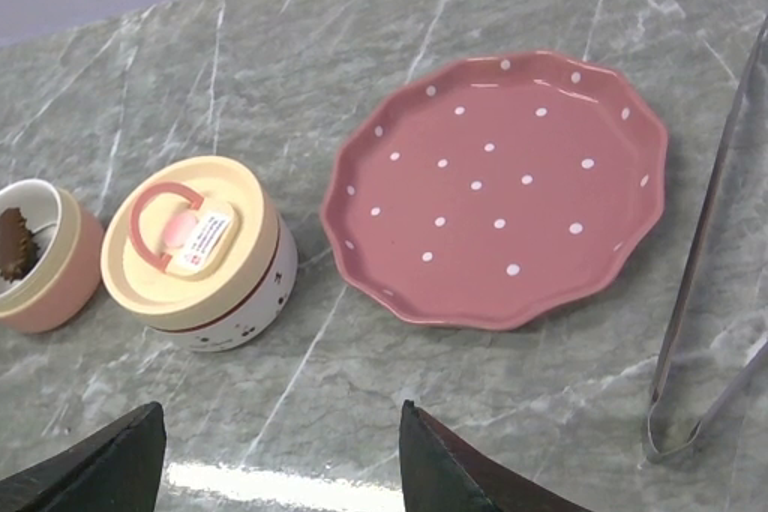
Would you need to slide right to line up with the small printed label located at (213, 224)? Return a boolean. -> False
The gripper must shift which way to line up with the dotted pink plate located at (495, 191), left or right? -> Should be right.
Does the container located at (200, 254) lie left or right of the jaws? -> Pretty sure it's left.
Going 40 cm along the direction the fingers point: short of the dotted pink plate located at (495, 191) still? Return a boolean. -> False
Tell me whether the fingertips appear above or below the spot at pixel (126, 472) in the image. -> The fingertips appear above the spot at pixel (126, 472) in the image.
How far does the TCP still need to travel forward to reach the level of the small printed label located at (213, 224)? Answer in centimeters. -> The small printed label located at (213, 224): 20.2 cm.
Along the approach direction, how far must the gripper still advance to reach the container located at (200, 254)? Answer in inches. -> 7.2 in in the pointing direction.
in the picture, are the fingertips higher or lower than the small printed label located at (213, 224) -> The fingertips are lower in the picture.
